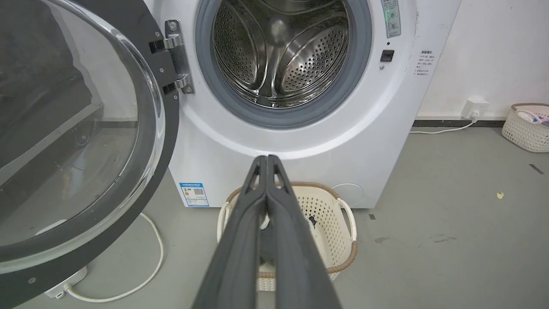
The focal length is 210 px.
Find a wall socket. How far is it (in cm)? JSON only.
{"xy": [475, 104], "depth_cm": 96.8}
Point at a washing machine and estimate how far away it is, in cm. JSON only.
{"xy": [191, 85], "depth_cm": 44.0}
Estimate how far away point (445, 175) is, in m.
0.818
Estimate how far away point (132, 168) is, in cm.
34.5
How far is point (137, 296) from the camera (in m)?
0.494
